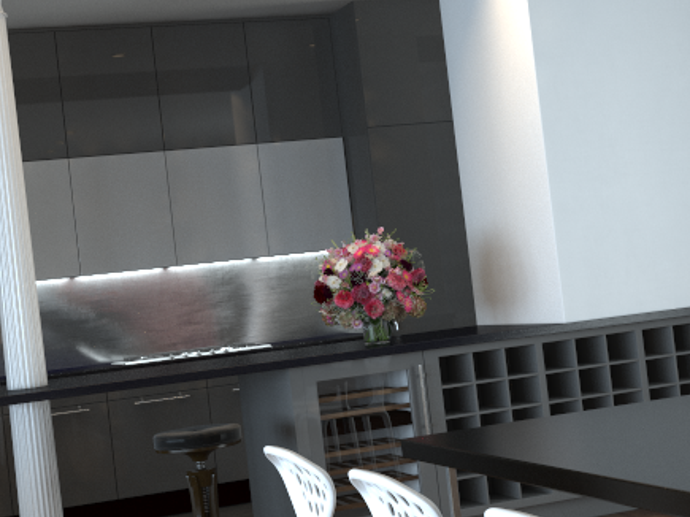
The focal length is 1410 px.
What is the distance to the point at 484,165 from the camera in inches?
285

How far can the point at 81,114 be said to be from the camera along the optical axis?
8.58 m

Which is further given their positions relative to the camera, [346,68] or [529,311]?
[346,68]

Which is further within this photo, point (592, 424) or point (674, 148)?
point (674, 148)

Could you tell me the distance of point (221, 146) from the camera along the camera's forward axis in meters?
8.88

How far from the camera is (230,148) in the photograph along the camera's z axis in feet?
29.1

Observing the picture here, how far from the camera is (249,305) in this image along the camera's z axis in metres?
9.24

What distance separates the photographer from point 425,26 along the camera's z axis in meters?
8.91

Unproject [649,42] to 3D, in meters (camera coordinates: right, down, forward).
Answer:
(1.47, -1.05, 6.82)

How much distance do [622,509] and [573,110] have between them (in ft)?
6.31

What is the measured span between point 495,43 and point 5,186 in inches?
98.1

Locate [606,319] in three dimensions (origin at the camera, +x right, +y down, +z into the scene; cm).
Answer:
(123, 29, 665)

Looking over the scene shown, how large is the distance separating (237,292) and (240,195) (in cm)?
71

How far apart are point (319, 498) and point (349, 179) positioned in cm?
563

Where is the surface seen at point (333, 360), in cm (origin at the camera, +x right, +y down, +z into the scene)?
(-5, 45, 620)

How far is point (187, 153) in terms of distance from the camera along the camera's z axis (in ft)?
28.8

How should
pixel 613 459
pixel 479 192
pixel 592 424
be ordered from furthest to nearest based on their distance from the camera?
pixel 479 192
pixel 592 424
pixel 613 459

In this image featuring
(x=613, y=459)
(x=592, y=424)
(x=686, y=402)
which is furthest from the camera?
(x=686, y=402)

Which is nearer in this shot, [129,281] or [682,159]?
[682,159]

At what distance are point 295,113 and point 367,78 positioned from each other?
564 mm

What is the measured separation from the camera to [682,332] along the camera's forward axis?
703cm

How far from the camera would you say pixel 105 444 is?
8102 millimetres

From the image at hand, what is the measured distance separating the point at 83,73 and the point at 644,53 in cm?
354
